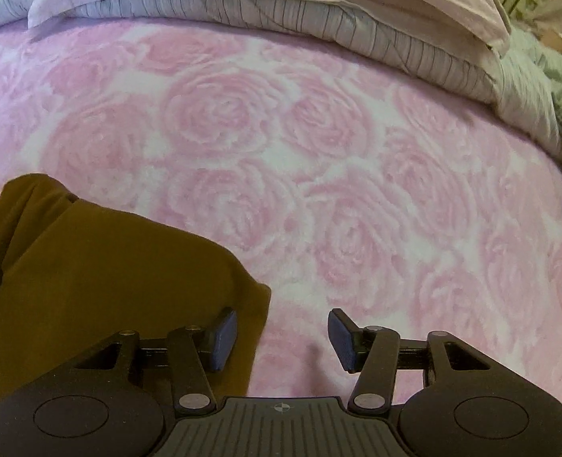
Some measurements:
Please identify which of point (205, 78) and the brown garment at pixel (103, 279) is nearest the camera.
The brown garment at pixel (103, 279)
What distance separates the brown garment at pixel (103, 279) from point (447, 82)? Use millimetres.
Approx. 495 mm
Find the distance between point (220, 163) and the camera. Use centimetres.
Approx. 24.9 cm
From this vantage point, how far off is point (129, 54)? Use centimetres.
Approx. 30.1 cm
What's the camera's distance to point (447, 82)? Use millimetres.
Approx. 376 mm
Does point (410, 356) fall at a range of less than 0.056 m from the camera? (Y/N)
N
